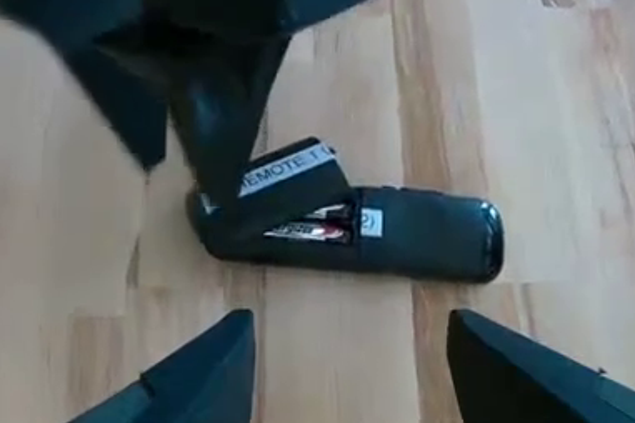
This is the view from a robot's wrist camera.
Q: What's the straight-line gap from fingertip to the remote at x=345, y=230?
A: 5.3 in
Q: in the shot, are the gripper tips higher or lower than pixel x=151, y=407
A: higher
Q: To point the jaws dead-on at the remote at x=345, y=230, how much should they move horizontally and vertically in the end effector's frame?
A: 0.3 in right, 0.8 in down
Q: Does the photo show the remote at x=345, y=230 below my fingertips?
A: no
